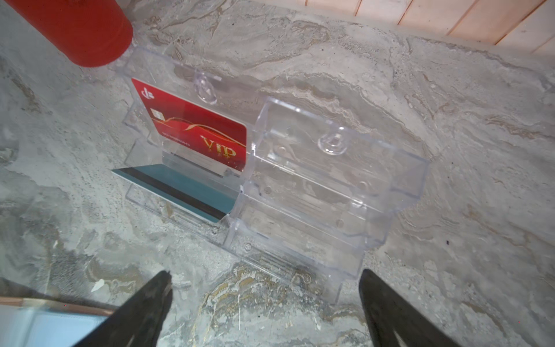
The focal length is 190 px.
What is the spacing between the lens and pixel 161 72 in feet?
0.83

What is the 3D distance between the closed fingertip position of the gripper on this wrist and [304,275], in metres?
0.11

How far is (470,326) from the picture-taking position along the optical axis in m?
0.17

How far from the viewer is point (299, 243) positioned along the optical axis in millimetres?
194

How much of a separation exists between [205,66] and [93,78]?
0.15m

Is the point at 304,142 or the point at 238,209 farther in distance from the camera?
the point at 304,142

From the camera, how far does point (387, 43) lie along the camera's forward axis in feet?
0.87

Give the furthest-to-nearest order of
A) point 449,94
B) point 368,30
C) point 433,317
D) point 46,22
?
point 368,30, point 449,94, point 46,22, point 433,317

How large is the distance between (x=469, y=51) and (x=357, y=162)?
224mm

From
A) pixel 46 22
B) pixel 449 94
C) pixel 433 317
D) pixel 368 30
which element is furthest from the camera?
pixel 368 30

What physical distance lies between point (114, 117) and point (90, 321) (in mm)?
198

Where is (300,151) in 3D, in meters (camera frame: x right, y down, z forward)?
(0.039, -0.021, 0.221)

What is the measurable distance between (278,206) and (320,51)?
20.3 cm

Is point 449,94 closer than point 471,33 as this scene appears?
Yes

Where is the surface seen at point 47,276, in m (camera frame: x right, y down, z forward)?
(-0.212, 0.096, 0.187)

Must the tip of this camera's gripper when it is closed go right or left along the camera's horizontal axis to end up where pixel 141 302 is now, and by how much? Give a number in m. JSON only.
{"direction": "left", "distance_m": 0.048}

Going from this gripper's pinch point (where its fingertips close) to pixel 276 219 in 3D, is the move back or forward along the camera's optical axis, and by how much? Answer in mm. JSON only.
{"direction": "forward", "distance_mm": 105}

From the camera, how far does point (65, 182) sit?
0.21 metres

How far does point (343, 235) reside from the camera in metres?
0.20

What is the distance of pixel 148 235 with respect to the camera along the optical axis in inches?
7.76

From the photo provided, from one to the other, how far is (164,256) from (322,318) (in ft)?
0.52

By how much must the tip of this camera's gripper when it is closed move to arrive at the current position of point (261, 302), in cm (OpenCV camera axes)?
(-0.5, 6.3, 8.5)

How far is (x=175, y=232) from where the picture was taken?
7.79 inches

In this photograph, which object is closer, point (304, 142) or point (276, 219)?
point (276, 219)

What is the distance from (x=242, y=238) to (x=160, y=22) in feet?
1.00

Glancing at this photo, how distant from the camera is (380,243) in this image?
0.632ft

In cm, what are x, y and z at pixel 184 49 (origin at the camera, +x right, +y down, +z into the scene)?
(-11.1, -15.4, 26.4)
